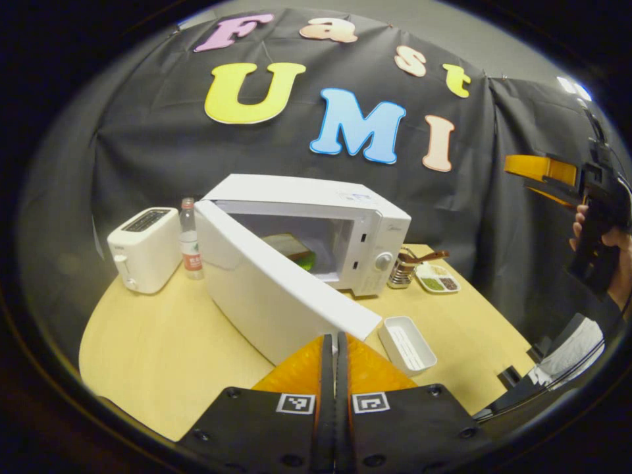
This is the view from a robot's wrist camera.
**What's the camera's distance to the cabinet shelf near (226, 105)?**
Can't see any cabinet shelf

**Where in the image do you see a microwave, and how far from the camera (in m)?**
(307, 243), 0.633 m

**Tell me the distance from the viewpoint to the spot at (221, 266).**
0.285 m

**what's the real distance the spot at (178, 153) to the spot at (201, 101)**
0.222 m

